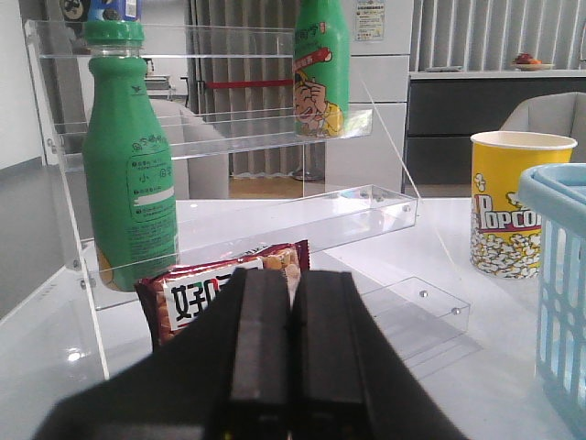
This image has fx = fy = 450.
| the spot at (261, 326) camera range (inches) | 3.6 |
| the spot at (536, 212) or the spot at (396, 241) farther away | spot at (396, 241) |
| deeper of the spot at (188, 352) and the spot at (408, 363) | spot at (408, 363) |
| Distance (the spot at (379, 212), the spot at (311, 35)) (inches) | 8.0 |
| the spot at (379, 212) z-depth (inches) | 19.0 |
